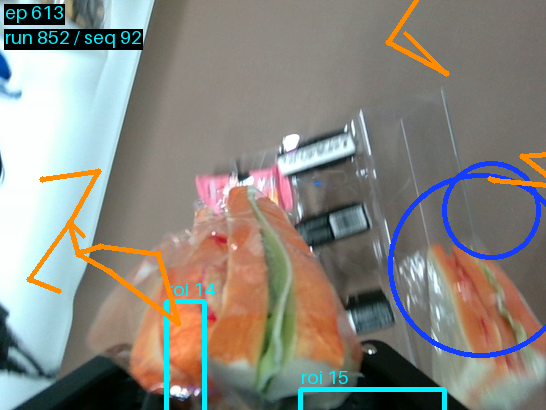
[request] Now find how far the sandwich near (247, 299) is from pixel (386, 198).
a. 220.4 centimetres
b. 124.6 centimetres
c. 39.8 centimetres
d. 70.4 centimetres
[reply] c
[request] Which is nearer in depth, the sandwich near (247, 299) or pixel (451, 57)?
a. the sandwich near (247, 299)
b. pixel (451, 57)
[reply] a
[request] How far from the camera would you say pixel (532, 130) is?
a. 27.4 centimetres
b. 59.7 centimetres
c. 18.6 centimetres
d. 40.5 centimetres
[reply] d
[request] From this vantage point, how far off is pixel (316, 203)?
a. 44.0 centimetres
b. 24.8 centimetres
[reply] a
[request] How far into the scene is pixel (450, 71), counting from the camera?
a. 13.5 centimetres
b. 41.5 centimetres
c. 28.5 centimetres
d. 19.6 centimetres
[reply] b
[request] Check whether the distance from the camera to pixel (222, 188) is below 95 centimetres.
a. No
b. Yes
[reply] b
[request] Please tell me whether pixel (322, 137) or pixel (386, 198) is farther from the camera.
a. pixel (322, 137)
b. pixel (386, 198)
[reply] b
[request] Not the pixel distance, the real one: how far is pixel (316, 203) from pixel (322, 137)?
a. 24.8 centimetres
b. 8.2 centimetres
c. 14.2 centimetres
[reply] c
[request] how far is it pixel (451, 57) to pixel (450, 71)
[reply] 1.7 centimetres
